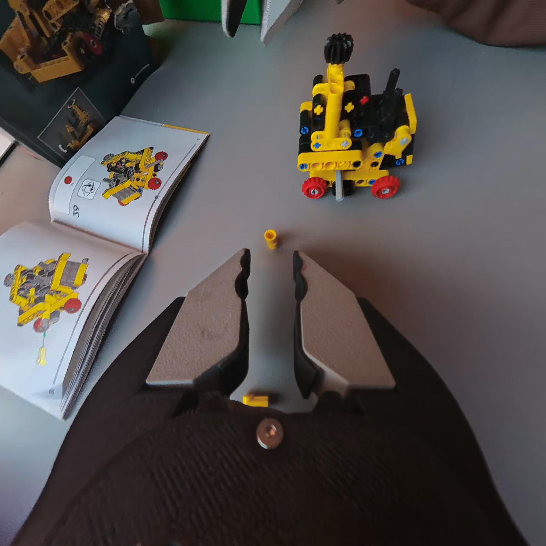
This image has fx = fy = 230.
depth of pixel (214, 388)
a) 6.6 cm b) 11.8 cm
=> a) 6.6 cm
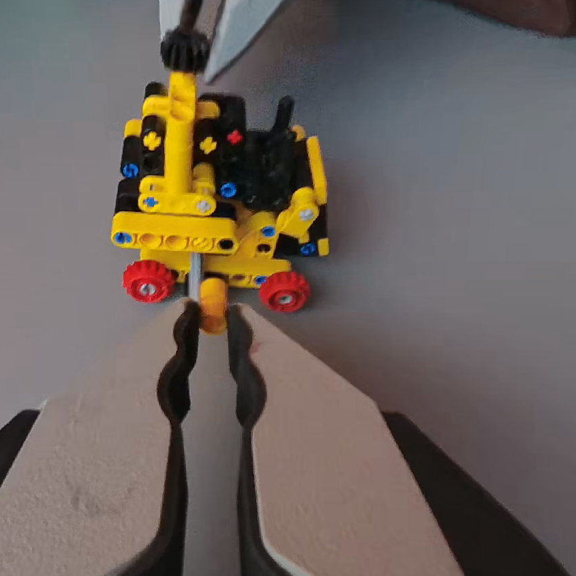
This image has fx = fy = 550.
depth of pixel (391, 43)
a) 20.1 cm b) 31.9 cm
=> b) 31.9 cm
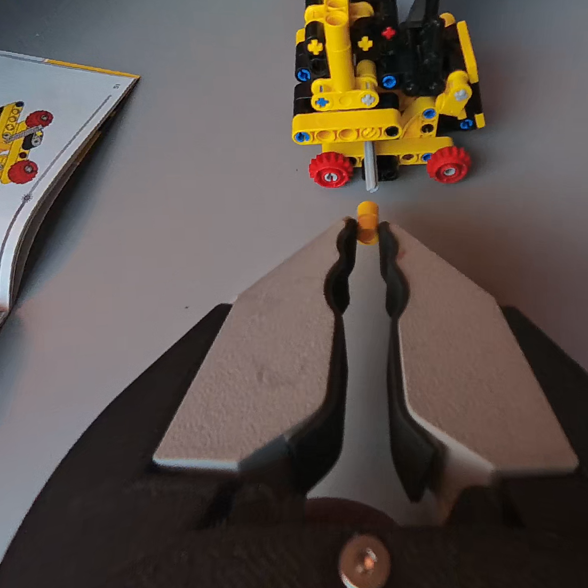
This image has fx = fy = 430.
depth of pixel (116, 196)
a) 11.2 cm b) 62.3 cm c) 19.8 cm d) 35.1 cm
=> c) 19.8 cm
